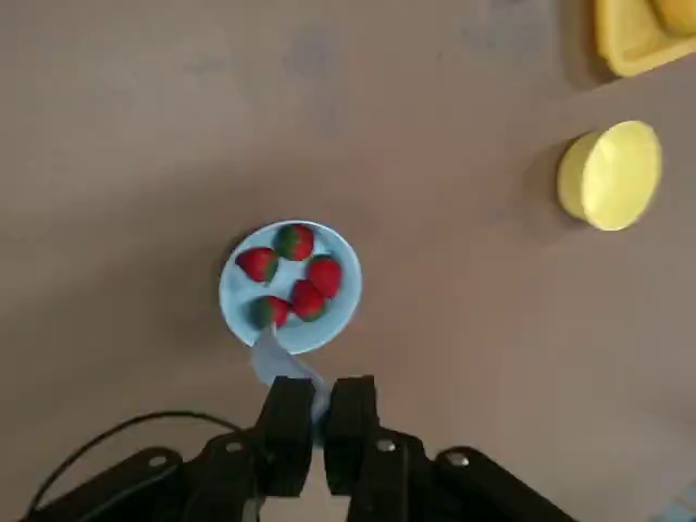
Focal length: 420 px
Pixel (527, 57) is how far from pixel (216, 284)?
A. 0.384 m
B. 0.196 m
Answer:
A
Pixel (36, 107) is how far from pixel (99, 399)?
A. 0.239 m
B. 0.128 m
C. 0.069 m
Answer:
A
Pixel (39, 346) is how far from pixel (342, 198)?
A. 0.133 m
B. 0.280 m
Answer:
B
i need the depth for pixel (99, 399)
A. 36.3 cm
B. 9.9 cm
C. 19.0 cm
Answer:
A
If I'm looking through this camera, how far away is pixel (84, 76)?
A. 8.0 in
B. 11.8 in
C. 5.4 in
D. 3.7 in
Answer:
B
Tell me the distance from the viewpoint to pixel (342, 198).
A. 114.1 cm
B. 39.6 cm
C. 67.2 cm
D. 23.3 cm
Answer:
B
